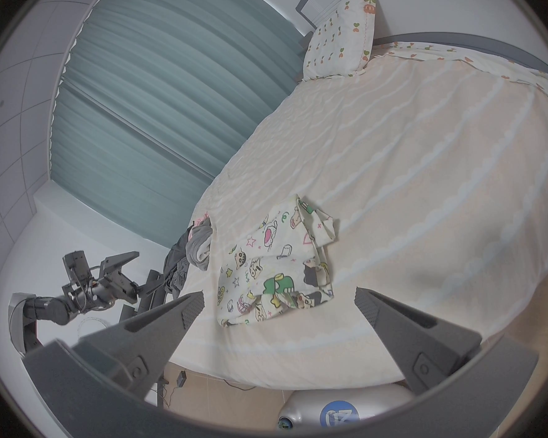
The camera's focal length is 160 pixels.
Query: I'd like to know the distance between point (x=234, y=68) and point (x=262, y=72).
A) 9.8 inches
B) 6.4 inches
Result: A) 9.8 inches
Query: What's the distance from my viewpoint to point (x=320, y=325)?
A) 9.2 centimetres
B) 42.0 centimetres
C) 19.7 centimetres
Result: C) 19.7 centimetres
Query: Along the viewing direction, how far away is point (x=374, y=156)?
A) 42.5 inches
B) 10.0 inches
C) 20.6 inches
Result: B) 10.0 inches
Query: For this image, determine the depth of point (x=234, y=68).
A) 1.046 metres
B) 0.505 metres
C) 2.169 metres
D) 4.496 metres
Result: A) 1.046 metres
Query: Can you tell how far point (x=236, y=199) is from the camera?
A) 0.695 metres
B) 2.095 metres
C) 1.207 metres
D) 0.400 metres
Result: A) 0.695 metres
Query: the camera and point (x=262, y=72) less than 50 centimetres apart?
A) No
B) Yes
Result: A) No
